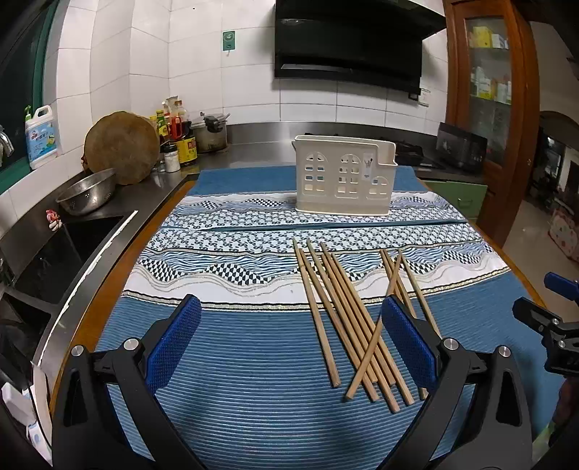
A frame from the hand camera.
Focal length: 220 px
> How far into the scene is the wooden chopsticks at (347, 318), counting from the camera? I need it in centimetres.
The camera is 23.2 centimetres from the wooden chopsticks at (347, 318).
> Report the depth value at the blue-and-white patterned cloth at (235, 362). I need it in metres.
Estimated at 0.193 metres.
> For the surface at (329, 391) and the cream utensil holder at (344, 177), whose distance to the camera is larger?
The cream utensil holder at (344, 177) sits farther back.
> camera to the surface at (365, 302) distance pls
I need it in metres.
Estimated at 0.256 metres.
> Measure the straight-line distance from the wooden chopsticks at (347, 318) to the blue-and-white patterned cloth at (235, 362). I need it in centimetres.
13.0 centimetres or so.
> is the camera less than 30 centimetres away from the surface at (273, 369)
Yes.
